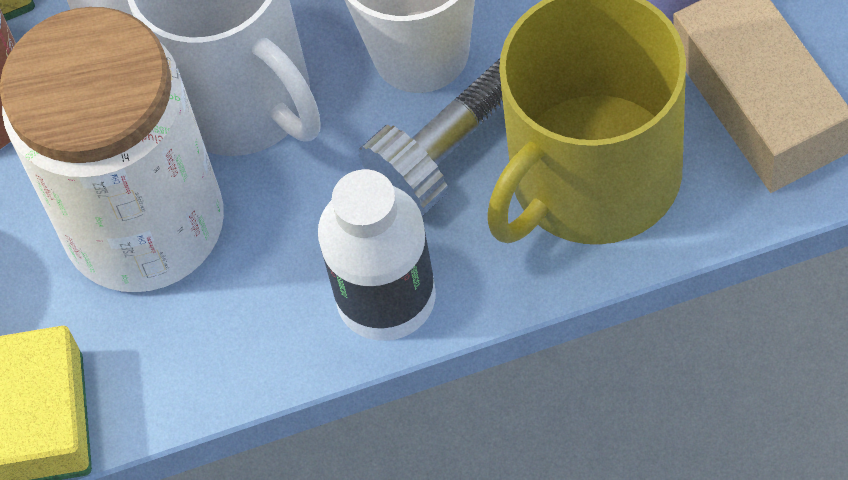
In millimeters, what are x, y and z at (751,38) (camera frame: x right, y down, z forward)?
(169, -104, 1168)

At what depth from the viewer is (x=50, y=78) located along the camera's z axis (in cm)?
106.4

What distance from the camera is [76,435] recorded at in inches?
43.59

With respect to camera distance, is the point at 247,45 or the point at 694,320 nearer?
the point at 247,45

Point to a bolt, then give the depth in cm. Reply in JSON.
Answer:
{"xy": [432, 142], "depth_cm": 116.5}

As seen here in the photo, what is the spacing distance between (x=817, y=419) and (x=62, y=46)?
3.500 ft

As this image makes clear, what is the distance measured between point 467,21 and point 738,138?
0.153m

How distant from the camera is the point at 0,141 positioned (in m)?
1.214

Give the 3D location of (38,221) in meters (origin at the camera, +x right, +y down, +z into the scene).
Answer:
(-0.205, -0.010, 1.202)

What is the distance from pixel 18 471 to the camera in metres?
1.114

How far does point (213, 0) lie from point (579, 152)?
242mm

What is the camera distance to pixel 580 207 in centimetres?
113.3

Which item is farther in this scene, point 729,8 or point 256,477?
point 256,477

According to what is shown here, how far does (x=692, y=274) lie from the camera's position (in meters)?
1.155

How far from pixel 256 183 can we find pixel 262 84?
65mm

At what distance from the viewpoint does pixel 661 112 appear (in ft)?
3.546

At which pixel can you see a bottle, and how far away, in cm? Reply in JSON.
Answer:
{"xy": [377, 257], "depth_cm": 108.2}

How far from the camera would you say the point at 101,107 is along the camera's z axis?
1055 millimetres
